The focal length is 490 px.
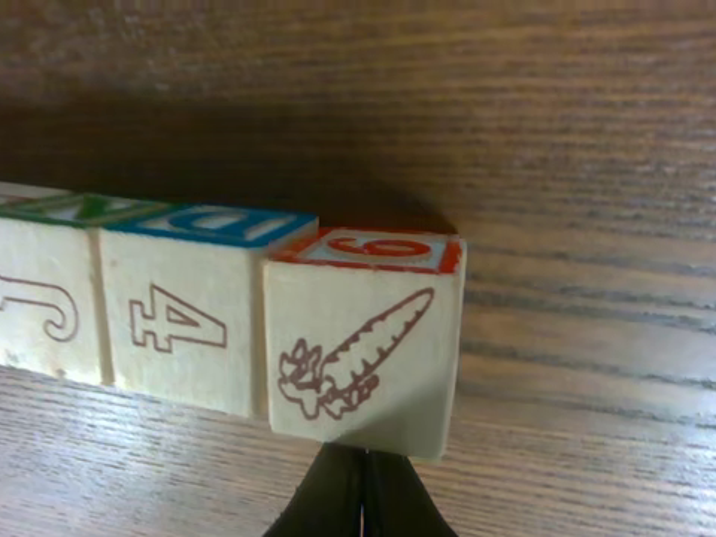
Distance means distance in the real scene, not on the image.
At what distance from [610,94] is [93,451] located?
0.512ft

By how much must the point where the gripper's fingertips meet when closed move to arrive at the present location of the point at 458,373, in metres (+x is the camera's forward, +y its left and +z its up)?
(0.010, -0.022, 0.012)

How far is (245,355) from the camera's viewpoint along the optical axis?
0.079 metres

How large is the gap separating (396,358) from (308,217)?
36 mm

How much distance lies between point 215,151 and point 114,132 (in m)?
0.025

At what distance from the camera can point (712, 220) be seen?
85mm

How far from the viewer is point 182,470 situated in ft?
0.434

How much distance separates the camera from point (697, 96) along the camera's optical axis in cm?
8.0

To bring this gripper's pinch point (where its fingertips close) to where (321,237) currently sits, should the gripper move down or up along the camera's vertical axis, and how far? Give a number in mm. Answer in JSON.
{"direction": "up", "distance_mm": 40}

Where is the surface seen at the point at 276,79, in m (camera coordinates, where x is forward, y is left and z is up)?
(0.097, 0.016, 0.038)

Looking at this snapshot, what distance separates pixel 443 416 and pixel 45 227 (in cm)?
7.4

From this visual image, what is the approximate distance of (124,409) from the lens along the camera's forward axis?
0.131 m

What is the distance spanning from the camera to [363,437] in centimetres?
7.8

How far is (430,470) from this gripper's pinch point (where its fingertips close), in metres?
0.028

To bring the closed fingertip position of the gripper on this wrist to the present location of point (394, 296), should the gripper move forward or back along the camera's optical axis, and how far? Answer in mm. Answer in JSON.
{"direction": "back", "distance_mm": 24}

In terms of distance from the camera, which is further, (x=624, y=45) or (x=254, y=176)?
(x=254, y=176)

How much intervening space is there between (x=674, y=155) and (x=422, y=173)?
0.044 m

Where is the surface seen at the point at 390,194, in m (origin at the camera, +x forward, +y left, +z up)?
(0.098, -0.006, 0.015)

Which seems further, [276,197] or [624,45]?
[276,197]

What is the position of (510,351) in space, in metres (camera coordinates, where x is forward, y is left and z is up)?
(0.100, -0.032, -0.017)

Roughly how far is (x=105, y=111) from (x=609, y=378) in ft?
0.402

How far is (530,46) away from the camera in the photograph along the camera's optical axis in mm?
85

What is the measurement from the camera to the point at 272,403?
0.080 metres

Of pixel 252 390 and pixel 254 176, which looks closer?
pixel 252 390

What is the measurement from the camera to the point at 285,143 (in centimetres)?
10.0
